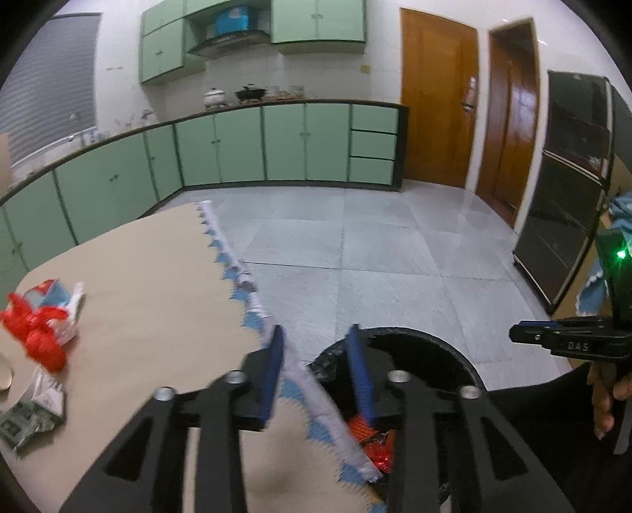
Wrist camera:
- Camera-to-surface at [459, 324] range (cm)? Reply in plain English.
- Somewhere near 81cm.
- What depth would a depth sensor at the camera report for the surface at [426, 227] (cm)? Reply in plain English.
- Approximately 146cm.
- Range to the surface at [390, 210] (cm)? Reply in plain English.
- 164cm or so.
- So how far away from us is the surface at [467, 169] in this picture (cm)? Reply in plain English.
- Maybe 216cm.
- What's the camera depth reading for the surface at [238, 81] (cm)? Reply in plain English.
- Roughly 187cm from the viewpoint.
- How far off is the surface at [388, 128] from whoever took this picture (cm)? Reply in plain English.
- I'd say 163cm.
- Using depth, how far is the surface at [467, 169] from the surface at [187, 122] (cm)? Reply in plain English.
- About 294cm, straight-line.
